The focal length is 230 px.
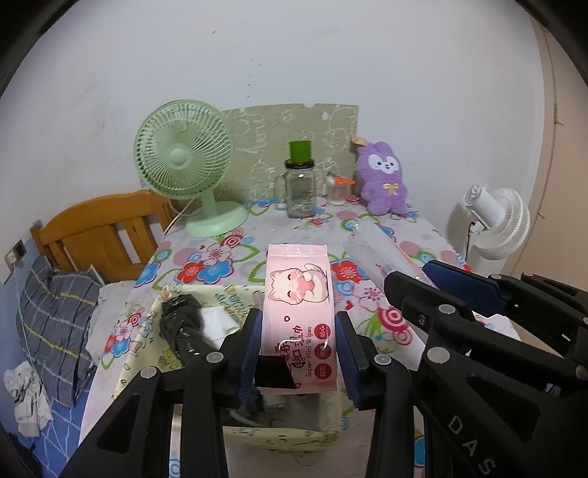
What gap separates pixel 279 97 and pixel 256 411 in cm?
66.1

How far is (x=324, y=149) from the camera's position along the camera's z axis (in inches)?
23.71

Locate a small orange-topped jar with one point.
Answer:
(338,189)

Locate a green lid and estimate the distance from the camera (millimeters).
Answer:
(300,151), 480 millimeters

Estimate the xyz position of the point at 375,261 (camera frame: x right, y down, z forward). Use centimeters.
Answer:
(4.9, 0.3, 13.6)

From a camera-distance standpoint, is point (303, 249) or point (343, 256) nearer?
point (303, 249)

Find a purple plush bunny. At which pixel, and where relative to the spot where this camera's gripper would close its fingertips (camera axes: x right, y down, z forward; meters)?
[384, 180], offset (0.232, -0.235, 0.408)

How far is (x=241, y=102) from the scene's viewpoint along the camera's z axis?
1.622 feet

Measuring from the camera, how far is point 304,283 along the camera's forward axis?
13.3 centimetres

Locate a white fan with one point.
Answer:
(496, 221)

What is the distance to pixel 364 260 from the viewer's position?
0.469 feet

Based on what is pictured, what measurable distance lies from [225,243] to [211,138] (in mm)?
234

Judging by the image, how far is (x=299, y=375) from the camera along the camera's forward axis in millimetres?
106

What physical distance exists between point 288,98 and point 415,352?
63.7 cm

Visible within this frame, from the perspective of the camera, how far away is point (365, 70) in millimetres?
453

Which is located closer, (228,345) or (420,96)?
(228,345)

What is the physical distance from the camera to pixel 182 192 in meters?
0.421

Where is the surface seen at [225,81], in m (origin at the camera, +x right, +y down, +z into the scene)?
(-0.191, -0.471, 0.450)

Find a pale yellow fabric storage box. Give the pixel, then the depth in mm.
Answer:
[235, 294], 241 mm

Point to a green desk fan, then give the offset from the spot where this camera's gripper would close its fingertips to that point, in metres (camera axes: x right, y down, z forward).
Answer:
(187, 166), offset (-0.208, -0.210, 0.245)

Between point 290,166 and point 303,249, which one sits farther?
point 290,166

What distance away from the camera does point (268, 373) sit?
10.5 cm

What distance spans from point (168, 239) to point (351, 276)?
1.519 ft
